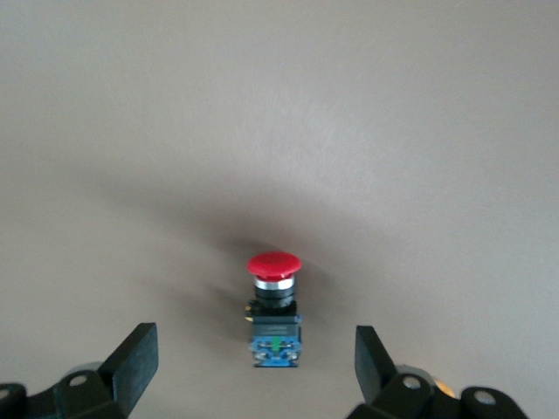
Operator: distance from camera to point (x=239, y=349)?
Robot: 10.6 inches
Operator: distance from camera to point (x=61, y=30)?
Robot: 9.7 inches
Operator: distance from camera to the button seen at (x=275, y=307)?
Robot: 9.5 inches
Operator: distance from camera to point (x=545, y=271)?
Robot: 10.0 inches
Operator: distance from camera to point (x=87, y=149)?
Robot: 10.0 inches
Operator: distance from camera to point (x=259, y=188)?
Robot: 10.0 inches
